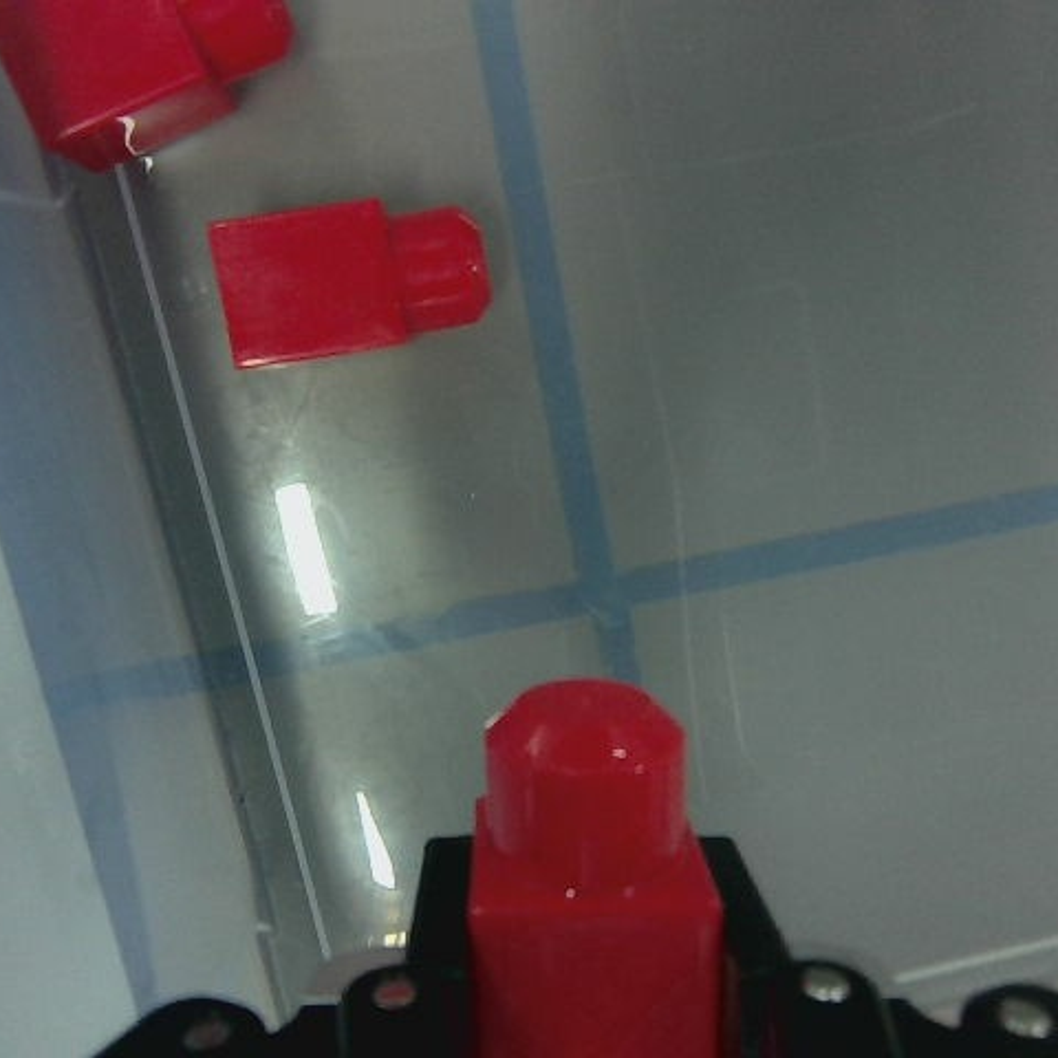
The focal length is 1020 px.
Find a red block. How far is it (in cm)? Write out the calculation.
Position in the image: (344, 276)
Edge pixels: (220, 296), (484, 257)
Apparent span = √((484 − 220)² + (296 − 257)²) = 267 px
True span ≈ 5.8 cm
Depth = focal length × true span / apparent span = 1020 × 5.8 / 267 = 22.2 cm
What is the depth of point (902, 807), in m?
0.28
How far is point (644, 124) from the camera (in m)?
0.25
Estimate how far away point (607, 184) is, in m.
0.25
